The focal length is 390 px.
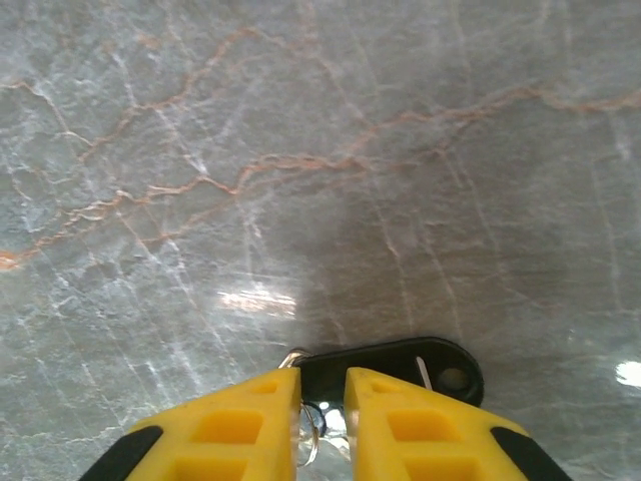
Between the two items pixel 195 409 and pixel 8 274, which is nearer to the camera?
pixel 195 409

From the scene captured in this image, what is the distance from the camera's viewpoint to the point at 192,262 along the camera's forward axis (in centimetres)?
10.0

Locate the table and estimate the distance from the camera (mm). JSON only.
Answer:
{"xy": [301, 150], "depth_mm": 83}

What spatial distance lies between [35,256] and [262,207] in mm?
79

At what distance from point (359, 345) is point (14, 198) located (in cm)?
10.6

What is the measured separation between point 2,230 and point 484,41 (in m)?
0.14

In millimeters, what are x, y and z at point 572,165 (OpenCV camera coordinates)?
(44, -13, 69)

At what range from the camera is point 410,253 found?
0.269 ft

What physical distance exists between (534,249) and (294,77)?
58 millimetres

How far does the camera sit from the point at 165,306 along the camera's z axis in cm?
10.7

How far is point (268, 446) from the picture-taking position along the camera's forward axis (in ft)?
0.19

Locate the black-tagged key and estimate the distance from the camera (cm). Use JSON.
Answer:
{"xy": [401, 366], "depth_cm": 8.9}

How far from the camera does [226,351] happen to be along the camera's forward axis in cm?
10.5

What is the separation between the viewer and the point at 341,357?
9.3cm

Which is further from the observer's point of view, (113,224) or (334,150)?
(113,224)

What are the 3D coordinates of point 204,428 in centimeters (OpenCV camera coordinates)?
(-2.1, 3.3, 6.7)

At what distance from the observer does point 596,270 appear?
72 mm

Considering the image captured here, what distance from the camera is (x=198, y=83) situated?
8.5 centimetres
